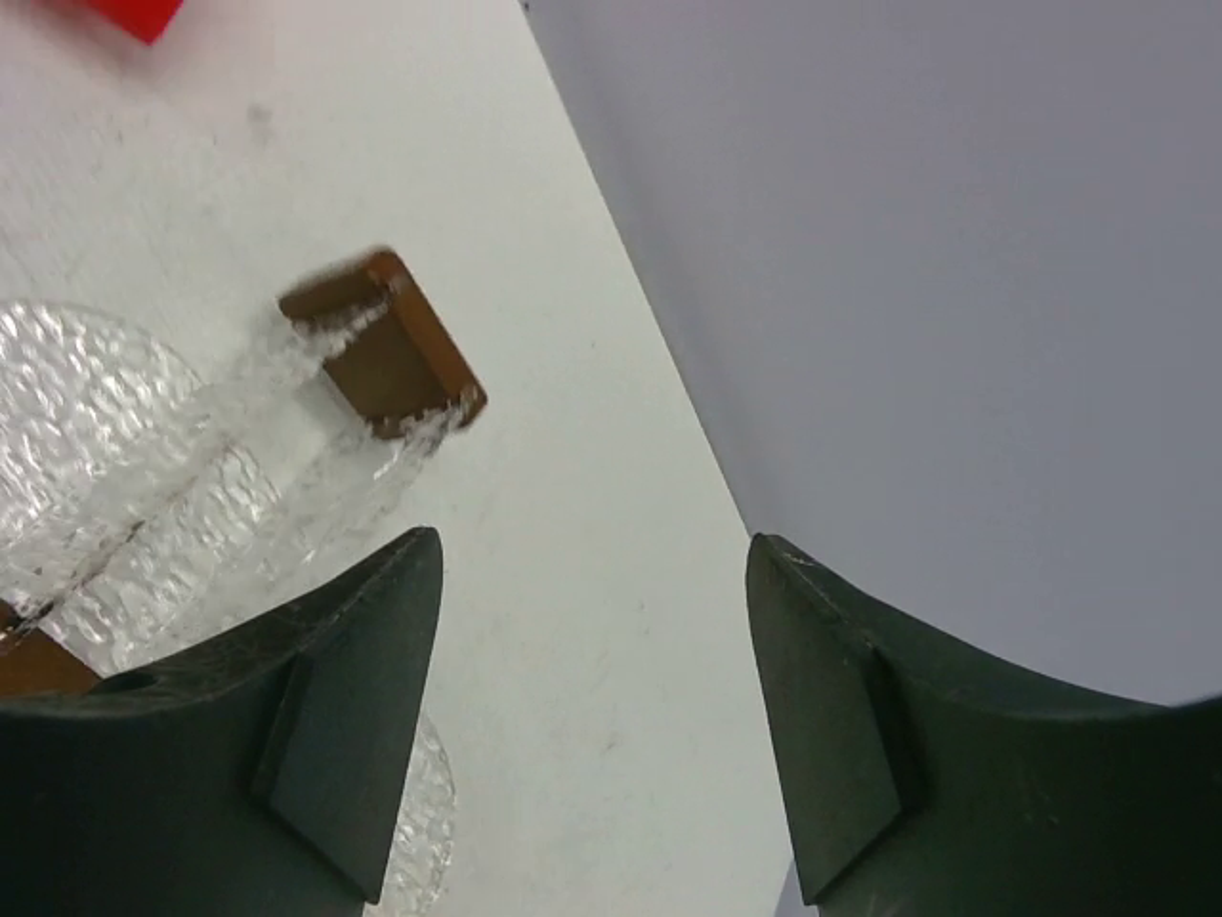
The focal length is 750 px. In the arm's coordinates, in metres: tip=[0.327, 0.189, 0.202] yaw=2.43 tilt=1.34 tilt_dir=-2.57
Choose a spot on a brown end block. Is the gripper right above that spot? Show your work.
Brown end block: at (401, 371)
Where the gripper would land: (162, 624)
Offset right in the image ≈ 0.061 m
Offset up in the image ≈ 0.110 m
Image right, in the arm's axes = (cos(yaw), sin(yaw)) = (cos(2.43), sin(2.43)) = (-0.757, 0.653)
Image up, in the arm's axes = (-sin(yaw), cos(yaw)) = (-0.653, -0.757)
Move = offset right · image right + offset up · image up = 0.061 · (-0.757, 0.653) + 0.110 · (-0.653, -0.757) = (-0.118, -0.043) m
New position = tip + move = (0.327, 0.189) + (-0.118, -0.043) = (0.209, 0.146) m
Length of the move = √((-0.118)² + (-0.043)²) = 0.126 m
Lined up (within 0.02 m)? 0.126 ≥ 0.02, so no
